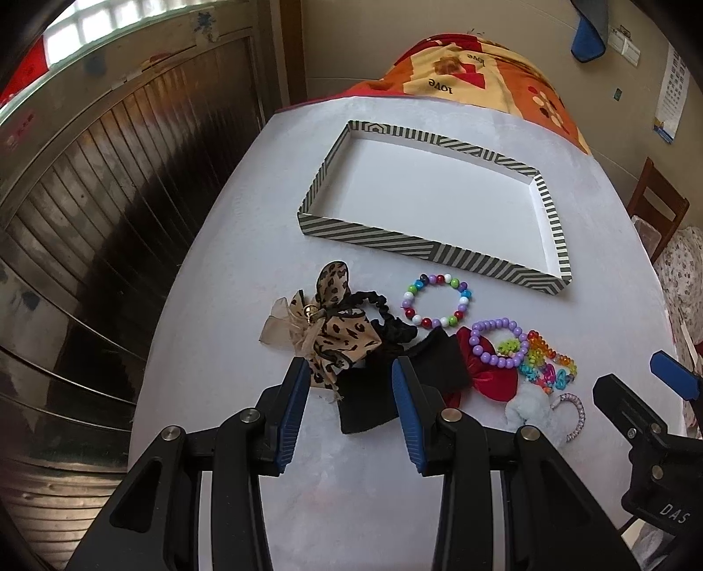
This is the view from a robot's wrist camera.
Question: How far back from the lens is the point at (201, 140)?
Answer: 15.2 inches

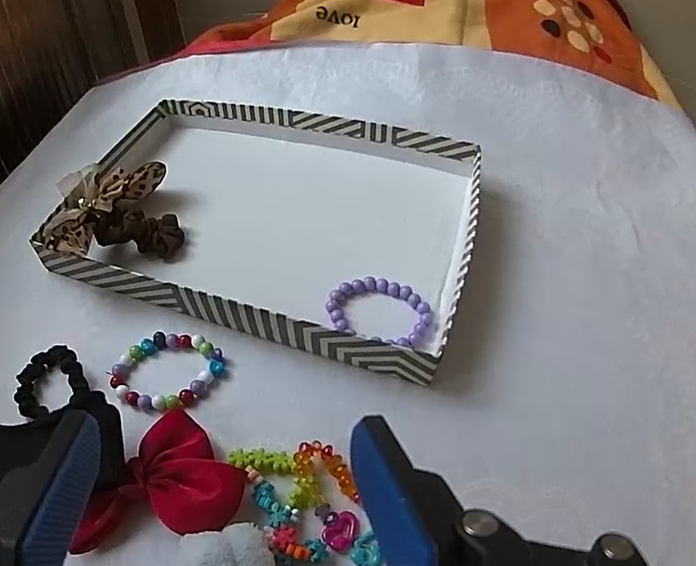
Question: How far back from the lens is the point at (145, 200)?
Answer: 16.9 inches

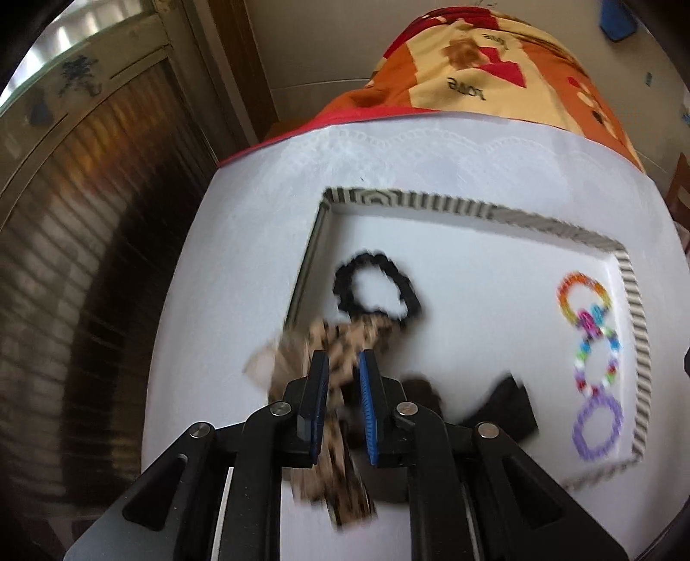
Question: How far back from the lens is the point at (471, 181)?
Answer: 9.0 inches

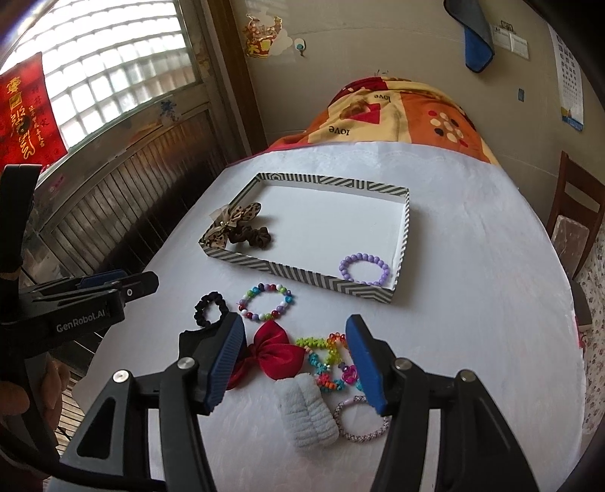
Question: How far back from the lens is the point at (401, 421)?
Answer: 1.9 inches

